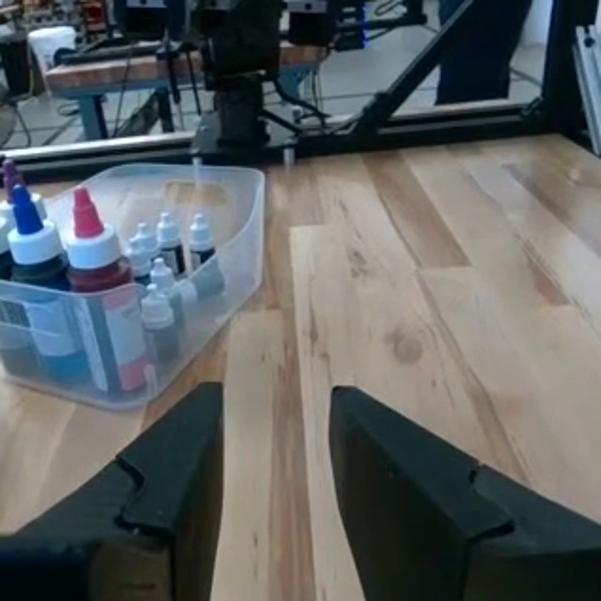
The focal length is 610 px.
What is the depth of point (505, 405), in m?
0.306
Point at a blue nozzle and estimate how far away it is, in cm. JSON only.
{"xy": [27, 218], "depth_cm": 33.5}
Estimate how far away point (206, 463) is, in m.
0.077
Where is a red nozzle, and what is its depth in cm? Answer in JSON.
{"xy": [85, 220], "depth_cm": 32.6}
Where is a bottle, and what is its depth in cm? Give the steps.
Position in the image: (40, 259)
Opposite edges: (24, 188), (60, 380)
Span in the image = sqrt((60 - 24)^2 + (380 - 188)^2) = 195 px
True span: about 11.0 cm
Depth = focal length * true span / span in the image = 610 * 11.0 / 195 = 34.4 cm
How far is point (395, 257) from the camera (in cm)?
44.9
